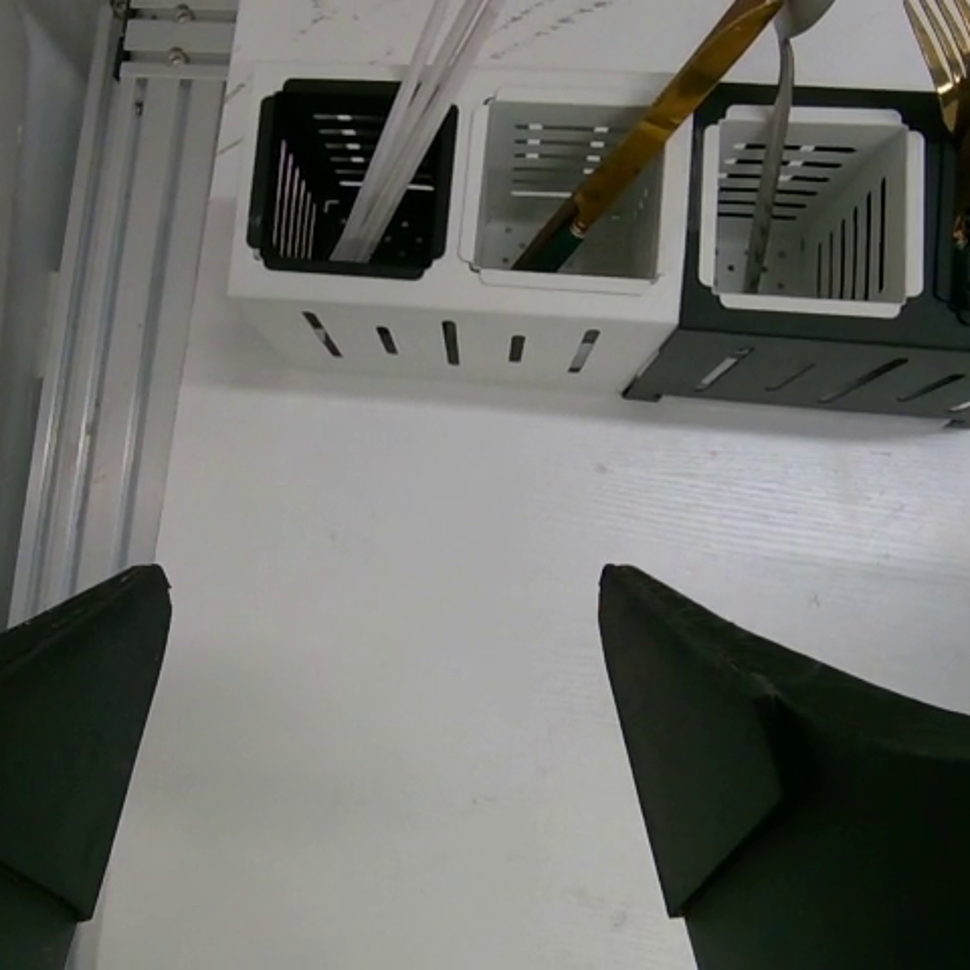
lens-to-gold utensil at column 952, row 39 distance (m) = 0.29
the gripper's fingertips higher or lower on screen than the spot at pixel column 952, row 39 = lower
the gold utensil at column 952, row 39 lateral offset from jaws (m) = 0.21 to the right
